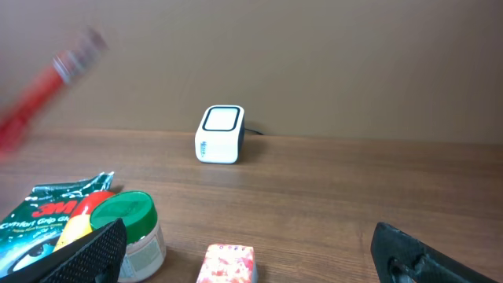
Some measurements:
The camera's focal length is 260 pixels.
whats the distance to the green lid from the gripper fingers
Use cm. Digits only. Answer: 22.6
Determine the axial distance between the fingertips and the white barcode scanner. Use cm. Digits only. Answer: 40.9
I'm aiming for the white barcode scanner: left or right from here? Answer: left
